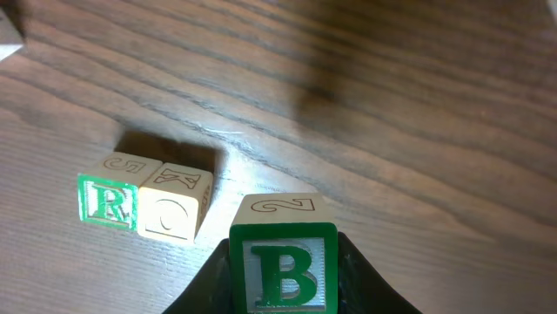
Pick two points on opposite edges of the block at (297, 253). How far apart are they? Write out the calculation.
True size ≈ 3.0 cm
Opposite edges: (230, 253), (337, 253)
Apparent size = 337 − 230 = 107 px
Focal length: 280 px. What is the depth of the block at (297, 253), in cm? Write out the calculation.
Distance = focal length × true size ÷ apparent size = 280 × 3.0 ÷ 107 = 7.9 cm
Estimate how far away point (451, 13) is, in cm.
13.0
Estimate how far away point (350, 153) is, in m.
0.157
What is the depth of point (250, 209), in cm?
9.0
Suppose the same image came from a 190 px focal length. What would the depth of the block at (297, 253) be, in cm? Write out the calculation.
Distance = focal length × true size ÷ apparent size = 190 × 3.0 ÷ 107 = 5.3 cm
